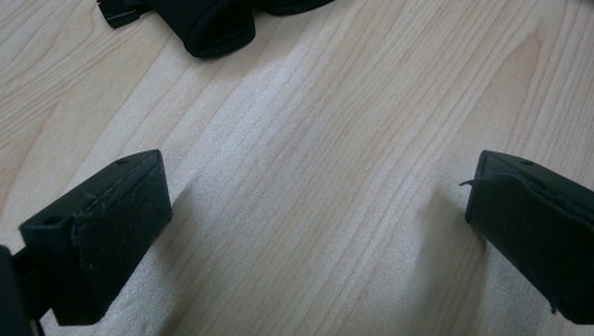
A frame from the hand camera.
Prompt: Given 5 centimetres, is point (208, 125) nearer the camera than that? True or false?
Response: false

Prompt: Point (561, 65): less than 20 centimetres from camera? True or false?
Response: true

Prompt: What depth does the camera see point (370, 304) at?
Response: The estimated depth of point (370, 304) from the camera is 8.7 centimetres.

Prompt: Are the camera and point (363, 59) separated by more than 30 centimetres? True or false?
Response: false

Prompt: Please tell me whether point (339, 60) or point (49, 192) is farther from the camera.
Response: Of the pair point (339, 60) and point (49, 192), the one farther out is point (339, 60).

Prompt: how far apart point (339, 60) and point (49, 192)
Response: From point (339, 60) to point (49, 192) it is 11.2 centimetres.

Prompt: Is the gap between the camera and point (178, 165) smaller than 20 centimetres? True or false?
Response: true

